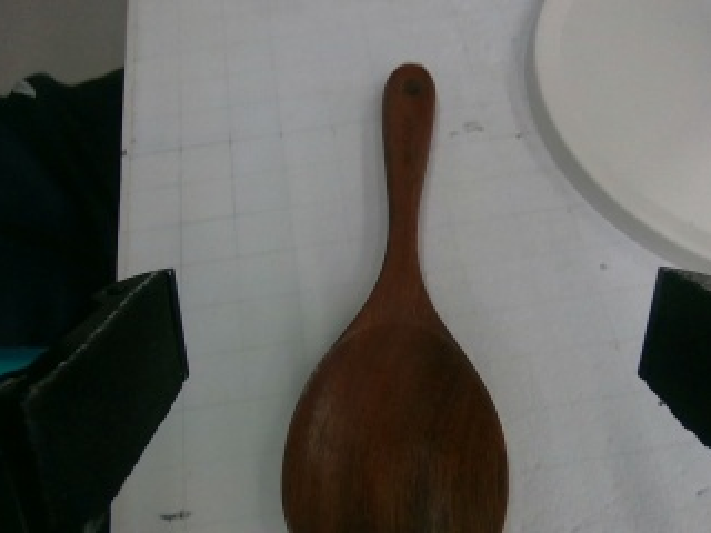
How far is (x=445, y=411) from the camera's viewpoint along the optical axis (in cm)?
16.3

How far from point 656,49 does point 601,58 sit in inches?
1.04

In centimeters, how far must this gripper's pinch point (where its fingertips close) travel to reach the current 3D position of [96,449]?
6.7

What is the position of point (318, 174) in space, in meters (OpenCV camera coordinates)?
(-0.016, -0.041, 0.215)

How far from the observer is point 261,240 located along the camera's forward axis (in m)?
0.205

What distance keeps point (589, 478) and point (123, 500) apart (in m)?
0.164

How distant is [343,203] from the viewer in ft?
0.687

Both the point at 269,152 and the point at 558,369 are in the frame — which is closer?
the point at 558,369

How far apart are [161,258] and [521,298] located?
0.488ft

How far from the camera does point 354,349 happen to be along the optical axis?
0.559ft

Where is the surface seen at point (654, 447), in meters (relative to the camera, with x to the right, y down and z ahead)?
(0.106, 0.064, 0.170)

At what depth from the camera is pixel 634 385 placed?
0.582ft

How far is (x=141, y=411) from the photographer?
7.7cm

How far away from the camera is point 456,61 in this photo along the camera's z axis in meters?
0.235

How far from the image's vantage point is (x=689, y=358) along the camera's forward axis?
83 millimetres

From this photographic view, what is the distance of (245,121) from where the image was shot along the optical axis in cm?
22.7

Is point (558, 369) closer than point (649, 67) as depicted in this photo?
Yes

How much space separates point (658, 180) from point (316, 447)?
0.171m

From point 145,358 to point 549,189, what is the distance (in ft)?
0.596

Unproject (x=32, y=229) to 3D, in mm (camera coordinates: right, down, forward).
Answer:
(-191, -22, 285)

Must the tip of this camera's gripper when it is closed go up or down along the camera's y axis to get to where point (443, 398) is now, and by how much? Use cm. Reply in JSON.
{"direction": "down", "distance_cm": 3.9}

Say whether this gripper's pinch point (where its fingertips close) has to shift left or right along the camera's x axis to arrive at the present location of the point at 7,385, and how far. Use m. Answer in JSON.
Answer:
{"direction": "left", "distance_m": 0.050}

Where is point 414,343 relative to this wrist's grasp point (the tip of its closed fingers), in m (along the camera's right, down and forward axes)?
(0.011, 0.021, 0.058)

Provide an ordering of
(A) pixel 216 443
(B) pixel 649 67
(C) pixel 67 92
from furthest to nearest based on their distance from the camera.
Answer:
1. (C) pixel 67 92
2. (B) pixel 649 67
3. (A) pixel 216 443

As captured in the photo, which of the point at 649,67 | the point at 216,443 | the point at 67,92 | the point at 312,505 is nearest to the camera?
the point at 312,505

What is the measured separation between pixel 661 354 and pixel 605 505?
0.338ft

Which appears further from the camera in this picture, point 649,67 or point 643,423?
point 649,67
